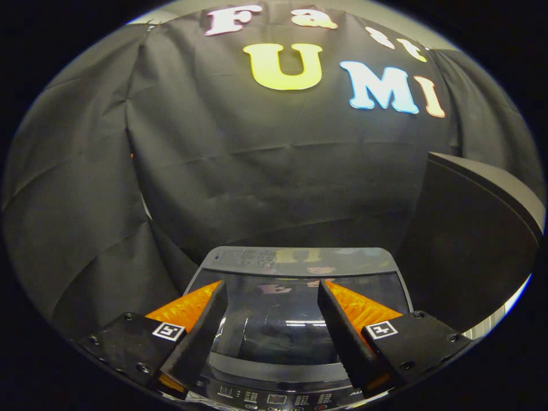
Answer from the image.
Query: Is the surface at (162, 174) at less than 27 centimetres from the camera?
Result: No.
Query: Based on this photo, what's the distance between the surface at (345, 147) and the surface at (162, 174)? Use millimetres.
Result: Somewhere around 696 millimetres.
